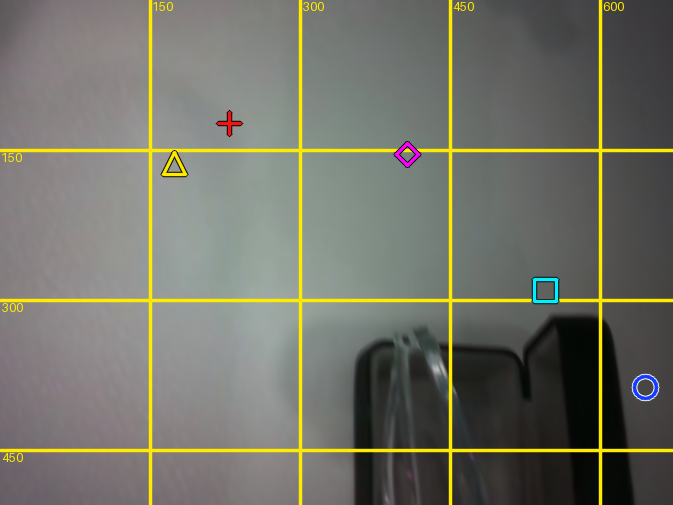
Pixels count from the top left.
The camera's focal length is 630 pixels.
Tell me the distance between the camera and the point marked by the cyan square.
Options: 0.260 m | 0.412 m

0.260 m

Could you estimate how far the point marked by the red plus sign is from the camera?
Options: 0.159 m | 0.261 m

0.261 m

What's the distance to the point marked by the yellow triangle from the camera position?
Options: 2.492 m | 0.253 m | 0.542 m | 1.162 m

0.253 m

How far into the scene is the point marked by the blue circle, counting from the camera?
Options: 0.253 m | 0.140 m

0.253 m

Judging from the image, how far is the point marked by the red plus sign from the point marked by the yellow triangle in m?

0.028 m

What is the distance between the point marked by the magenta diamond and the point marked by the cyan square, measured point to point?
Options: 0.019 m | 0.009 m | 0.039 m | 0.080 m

0.080 m

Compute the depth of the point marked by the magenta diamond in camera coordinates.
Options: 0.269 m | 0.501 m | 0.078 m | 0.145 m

0.269 m

